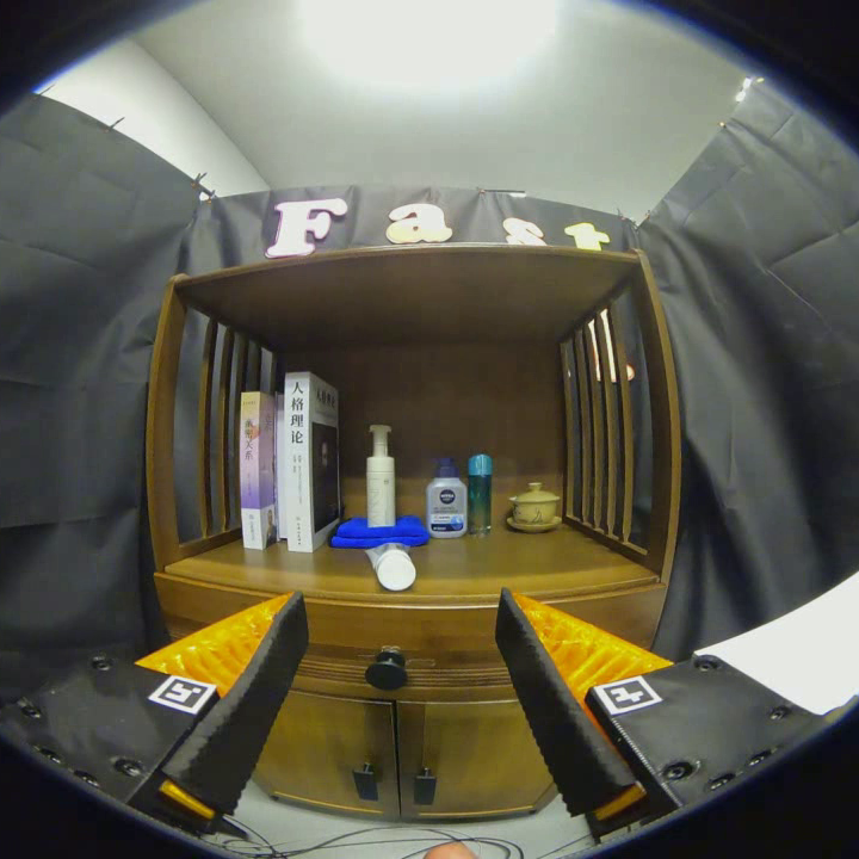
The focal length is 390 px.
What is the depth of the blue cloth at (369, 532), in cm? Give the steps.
Real size ≈ 12.9 cm
Edge pixels: (334, 534), (427, 530)
Size in pixels = sqrt((427 - 334)^2 + (534 - 530)^2) = 93 px
Distance from the camera = focal length * real size / size in pixels = 390 * 12.9 / 93 = 54.1 cm
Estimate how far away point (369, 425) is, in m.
0.706
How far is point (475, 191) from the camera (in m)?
1.411
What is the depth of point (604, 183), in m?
1.580
